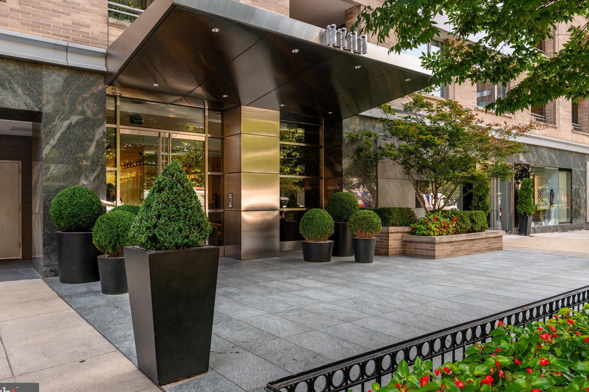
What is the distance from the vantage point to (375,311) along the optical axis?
5.76 metres

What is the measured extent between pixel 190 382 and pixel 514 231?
2001 centimetres

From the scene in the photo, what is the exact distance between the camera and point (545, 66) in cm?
559

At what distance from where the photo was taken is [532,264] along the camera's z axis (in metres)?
10.2

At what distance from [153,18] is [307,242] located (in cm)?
616

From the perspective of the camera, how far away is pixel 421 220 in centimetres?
1210

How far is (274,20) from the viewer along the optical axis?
680 cm

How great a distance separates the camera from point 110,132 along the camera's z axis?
9550 millimetres

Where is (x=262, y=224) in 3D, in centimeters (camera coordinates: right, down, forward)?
(-89, 79, 1137)

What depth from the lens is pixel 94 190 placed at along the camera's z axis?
8807 millimetres

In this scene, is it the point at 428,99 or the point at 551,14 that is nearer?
the point at 551,14

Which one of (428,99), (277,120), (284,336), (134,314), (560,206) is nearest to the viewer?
(134,314)

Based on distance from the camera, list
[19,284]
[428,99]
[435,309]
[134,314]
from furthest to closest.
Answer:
1. [428,99]
2. [19,284]
3. [435,309]
4. [134,314]

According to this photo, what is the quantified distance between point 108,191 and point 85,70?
271cm

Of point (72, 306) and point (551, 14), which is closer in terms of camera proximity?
point (551, 14)

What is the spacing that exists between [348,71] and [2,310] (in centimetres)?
764

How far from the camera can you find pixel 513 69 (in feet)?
20.1

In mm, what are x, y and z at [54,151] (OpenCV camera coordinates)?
(-4986, -923, 8348)

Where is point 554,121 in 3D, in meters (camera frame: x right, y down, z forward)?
(13.82, -3.95, 21.78)

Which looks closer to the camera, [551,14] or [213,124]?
[551,14]

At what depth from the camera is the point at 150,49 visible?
722 centimetres

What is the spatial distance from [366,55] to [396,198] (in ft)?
23.5

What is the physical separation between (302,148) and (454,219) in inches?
203
